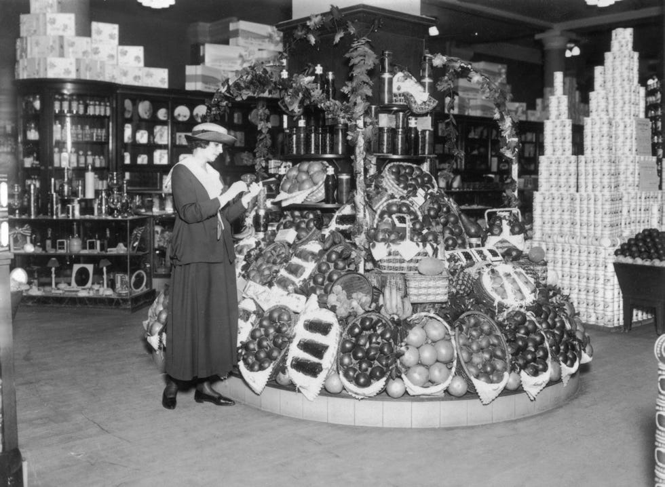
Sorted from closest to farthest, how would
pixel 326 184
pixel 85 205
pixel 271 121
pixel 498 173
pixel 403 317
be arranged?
pixel 403 317 < pixel 326 184 < pixel 85 205 < pixel 271 121 < pixel 498 173

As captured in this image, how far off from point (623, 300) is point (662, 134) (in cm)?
292

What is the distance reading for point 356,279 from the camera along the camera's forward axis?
491cm

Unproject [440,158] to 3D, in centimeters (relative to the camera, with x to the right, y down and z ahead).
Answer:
(188, -148, 1269)

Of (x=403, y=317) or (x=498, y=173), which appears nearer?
(x=403, y=317)

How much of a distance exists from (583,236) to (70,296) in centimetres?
585

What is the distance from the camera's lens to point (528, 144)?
14391 millimetres

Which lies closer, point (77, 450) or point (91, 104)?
point (77, 450)

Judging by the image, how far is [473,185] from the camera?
1259 cm

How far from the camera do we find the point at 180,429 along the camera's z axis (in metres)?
4.38

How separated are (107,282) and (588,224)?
5.53 metres

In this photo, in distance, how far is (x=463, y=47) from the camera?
15.2 meters

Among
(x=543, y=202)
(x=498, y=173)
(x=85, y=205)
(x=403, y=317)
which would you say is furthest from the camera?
(x=498, y=173)

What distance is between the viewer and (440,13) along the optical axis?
12336 mm

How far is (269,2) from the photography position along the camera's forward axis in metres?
10.9

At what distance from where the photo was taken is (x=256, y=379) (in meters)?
4.71

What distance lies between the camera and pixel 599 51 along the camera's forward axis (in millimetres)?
16188

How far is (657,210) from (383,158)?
12.3ft

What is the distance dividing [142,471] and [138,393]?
1.52 metres

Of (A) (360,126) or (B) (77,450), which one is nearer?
(B) (77,450)

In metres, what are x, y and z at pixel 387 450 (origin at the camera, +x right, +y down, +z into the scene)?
(0.31, 1.15, 4.04)

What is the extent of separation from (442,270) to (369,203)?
104 centimetres

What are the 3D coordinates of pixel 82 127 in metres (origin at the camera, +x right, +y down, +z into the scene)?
(-3.24, -1.50, 9.45)
